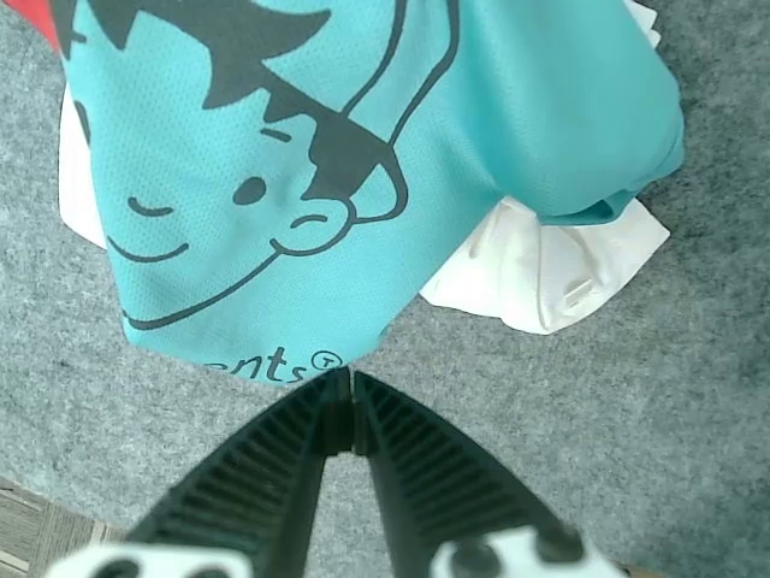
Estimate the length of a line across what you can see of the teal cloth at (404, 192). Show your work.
Real size: about 17.2 cm
Endpoints: (96, 192), (635, 192)
Apparent size = 635 - 96 = 539 px
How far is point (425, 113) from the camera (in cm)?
14.7
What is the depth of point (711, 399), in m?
0.24
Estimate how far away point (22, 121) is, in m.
0.26
